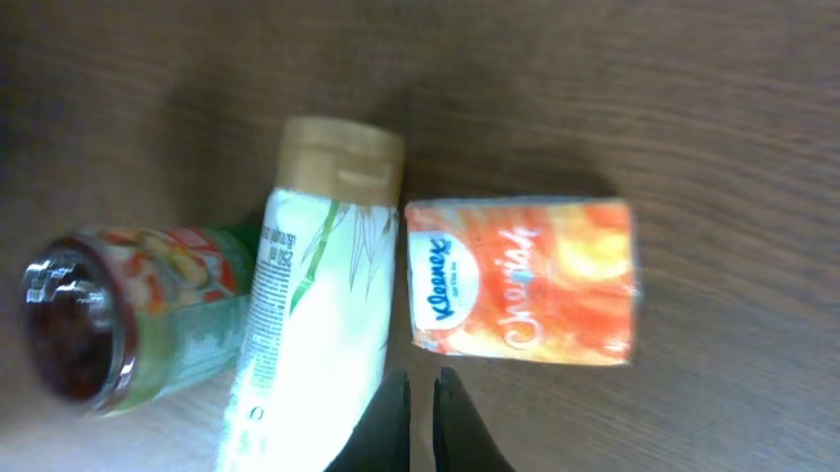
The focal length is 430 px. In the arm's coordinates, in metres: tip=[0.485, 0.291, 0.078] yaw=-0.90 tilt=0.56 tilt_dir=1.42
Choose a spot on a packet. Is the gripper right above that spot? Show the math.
Packet: at (523, 283)
Spot straight below the gripper: (476, 335)
Offset right in the image: about 0.014 m
Offset up in the image: about 0.018 m
Image right, in the arm's axes = (cos(yaw), sin(yaw)) = (cos(-0.90), sin(-0.90)) = (0.622, -0.783)
Image up, in the arm's axes = (-sin(yaw), cos(yaw)) = (0.783, 0.622)
Move = offset right * image right + offset up * image up = 0.014 * (0.622, -0.783) + 0.018 * (0.783, 0.622) = (0.023, 0.000) m
New position = tip + move = (0.485, 0.291) + (0.023, 0.000) = (0.508, 0.291) m
Distance to move = sqrt(0.023^2 + 0.000^2) = 0.023 m
Lined up (within 0.02 m)? 0.023 >= 0.02, so no
